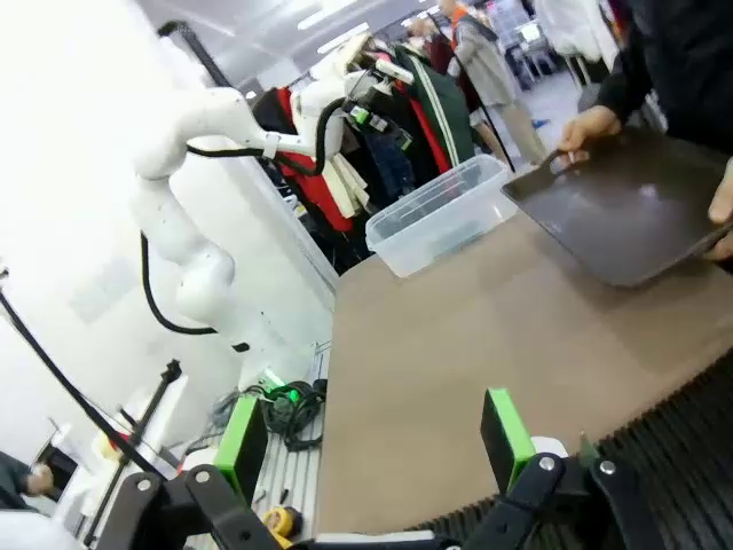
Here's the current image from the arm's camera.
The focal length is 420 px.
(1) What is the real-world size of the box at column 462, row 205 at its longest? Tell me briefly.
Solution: The physical length of the box at column 462, row 205 comes to roughly 29.8 centimeters.
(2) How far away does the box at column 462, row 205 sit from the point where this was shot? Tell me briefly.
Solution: Along the camera's viewing axis, the box at column 462, row 205 is 77.2 centimeters out.
